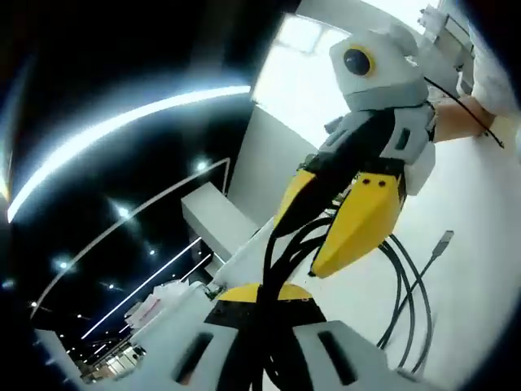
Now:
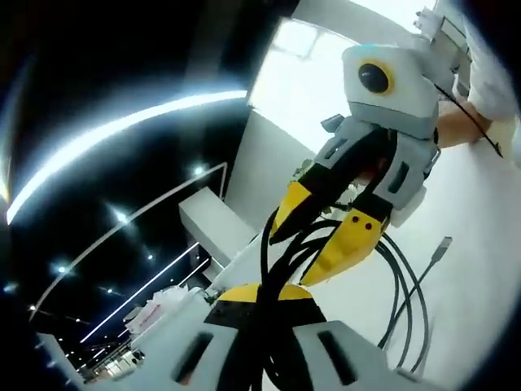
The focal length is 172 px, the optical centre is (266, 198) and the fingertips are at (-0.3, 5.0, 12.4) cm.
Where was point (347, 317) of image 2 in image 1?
[346, 317]
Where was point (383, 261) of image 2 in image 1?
[385, 258]
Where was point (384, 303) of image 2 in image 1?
[386, 300]
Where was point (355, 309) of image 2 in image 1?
[355, 309]
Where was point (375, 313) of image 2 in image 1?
[377, 310]
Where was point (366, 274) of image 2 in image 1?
[367, 272]
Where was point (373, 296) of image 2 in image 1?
[374, 293]
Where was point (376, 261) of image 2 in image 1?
[378, 259]
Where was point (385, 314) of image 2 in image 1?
[386, 313]
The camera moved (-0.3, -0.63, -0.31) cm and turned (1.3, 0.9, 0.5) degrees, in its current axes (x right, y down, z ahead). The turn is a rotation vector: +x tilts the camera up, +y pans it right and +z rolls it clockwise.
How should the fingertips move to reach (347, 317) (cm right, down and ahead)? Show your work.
Same point in image 1: (346, 317)
Lens distortion: too large to triangulate
Depth ≈ 21.5 cm
Right of the camera ≈ 13.7 cm
Down from the camera ≈ 20.1 cm
Offset = (right, down, depth) − fingertips = (13.7, 20.1, 21.5) − (-0.3, 5.0, 12.4) = (14.0, 15.1, 9.1) cm
Is that point where the fingertips would close? no
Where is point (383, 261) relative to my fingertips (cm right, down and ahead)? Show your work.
Same point in image 1: (385, 258)
Lens distortion: too large to triangulate
Depth ≈ 24.9 cm
Right of the camera ≈ 21.6 cm
Down from the camera ≈ 11.6 cm
Offset = (right, down, depth) − fingertips = (21.6, 11.6, 24.9) − (-0.3, 5.0, 12.4) = (21.9, 6.6, 12.5) cm
Is that point where the fingertips would close? no
